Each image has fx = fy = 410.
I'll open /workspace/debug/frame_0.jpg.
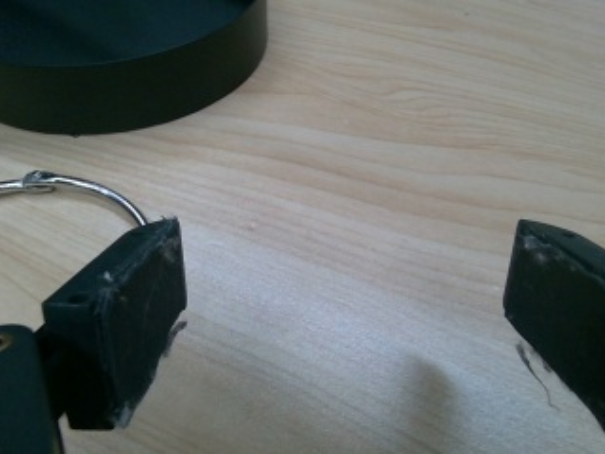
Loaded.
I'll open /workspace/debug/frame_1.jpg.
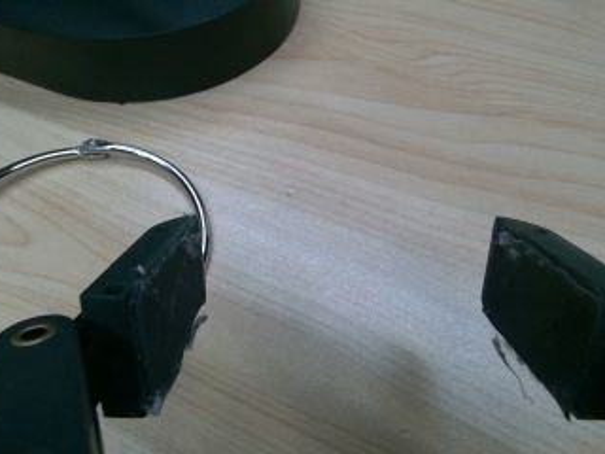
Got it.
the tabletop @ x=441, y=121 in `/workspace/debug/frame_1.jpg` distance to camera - 6.8 inches
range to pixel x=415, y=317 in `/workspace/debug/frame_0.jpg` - 5.0 inches
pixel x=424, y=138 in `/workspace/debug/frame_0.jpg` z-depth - 6.9 inches
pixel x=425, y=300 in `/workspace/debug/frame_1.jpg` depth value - 5.2 inches
